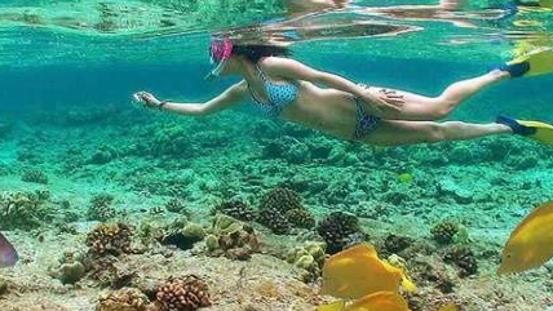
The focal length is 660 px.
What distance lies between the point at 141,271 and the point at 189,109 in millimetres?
2601

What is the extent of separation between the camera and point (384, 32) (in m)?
26.7

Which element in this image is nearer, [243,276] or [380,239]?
[243,276]

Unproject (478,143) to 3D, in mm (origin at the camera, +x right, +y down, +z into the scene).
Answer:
(7260, -414, 23129)

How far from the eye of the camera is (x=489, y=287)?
8977 mm

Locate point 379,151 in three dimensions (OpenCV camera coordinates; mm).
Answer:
(3596, -131, 22695)

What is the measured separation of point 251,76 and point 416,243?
3.78 m

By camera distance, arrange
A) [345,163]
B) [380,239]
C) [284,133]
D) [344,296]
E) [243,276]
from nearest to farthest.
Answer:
[344,296], [243,276], [380,239], [345,163], [284,133]

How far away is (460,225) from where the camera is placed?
36.6 ft

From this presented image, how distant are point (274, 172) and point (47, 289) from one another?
11.2m

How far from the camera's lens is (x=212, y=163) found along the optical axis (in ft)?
71.4

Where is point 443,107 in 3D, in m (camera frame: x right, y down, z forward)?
(2.40, -0.68, 9.28)

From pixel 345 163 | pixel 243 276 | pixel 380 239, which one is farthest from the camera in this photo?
pixel 345 163

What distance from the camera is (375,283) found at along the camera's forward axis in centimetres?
515

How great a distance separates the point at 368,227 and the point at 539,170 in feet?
38.4

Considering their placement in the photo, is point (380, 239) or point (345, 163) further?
point (345, 163)

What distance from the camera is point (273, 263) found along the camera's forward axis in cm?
909

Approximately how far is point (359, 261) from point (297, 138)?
775 inches

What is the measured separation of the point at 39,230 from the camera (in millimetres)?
12209

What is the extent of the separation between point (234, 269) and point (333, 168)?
11.6 metres

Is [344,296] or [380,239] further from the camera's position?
[380,239]

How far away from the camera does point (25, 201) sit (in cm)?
1269

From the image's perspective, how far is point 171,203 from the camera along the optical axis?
1452cm
